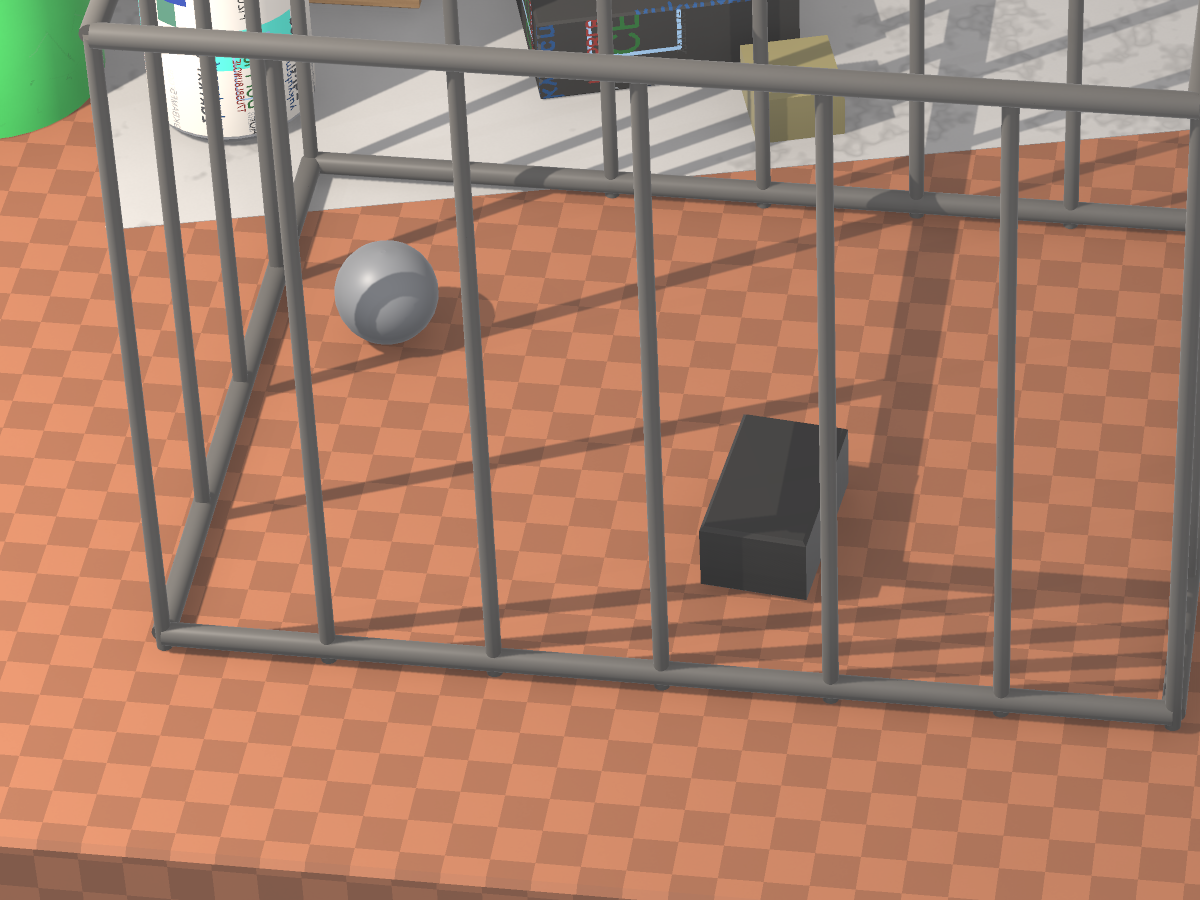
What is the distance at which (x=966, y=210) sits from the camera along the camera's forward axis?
1.672m

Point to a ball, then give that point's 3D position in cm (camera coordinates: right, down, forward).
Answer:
[386,292], at (-6.3, -4.7, 162.0)

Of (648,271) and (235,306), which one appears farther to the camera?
(235,306)

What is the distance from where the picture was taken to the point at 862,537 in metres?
1.568

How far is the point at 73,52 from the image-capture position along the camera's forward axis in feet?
5.652

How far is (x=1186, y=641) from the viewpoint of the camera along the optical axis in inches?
59.79

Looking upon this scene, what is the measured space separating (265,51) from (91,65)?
0.048 metres

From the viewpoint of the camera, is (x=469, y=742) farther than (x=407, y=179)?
No

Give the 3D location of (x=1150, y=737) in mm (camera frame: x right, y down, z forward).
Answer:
(151, 79, 1501)

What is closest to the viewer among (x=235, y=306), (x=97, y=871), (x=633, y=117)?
(x=633, y=117)

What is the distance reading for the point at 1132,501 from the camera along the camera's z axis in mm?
1576

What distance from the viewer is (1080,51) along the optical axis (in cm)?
162.8

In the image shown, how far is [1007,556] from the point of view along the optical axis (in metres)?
1.470

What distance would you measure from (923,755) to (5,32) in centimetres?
40.2

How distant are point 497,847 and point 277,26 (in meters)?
0.331

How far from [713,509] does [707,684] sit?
0.185 feet

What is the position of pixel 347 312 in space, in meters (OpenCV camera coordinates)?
(-0.075, -0.041, 1.627)

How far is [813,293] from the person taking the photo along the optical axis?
165.3 cm
